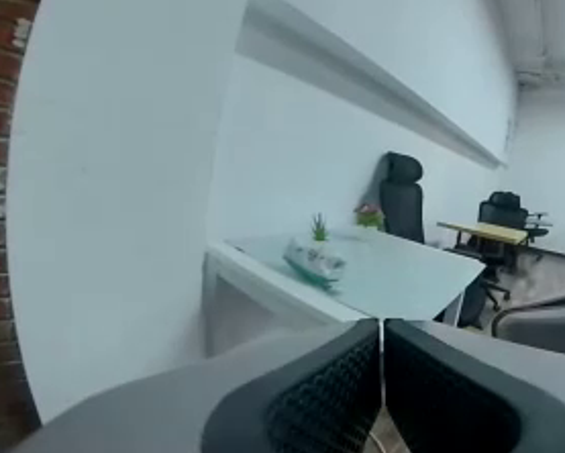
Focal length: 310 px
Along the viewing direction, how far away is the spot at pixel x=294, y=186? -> Around 1198 mm
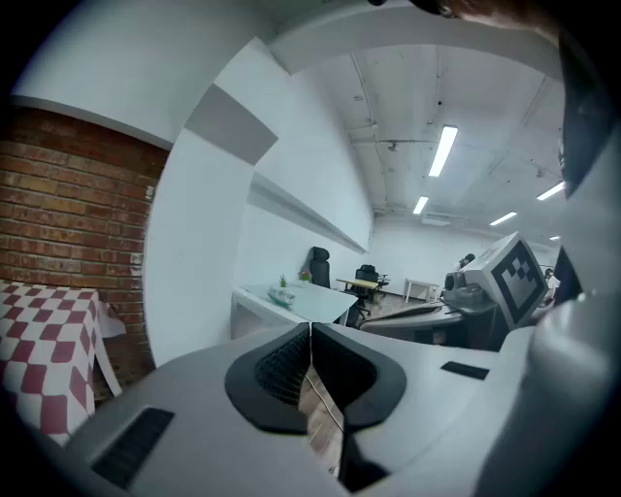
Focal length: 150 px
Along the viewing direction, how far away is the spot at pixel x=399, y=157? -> Around 2572 mm
